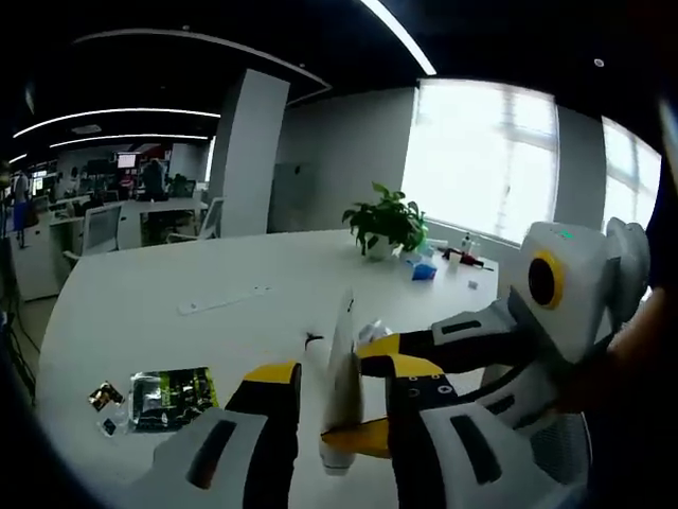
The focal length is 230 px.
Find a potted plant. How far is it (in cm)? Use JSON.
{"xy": [392, 223], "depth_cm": 100.5}
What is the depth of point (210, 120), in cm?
406.7
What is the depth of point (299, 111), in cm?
354.2
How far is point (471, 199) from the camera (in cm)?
210.3
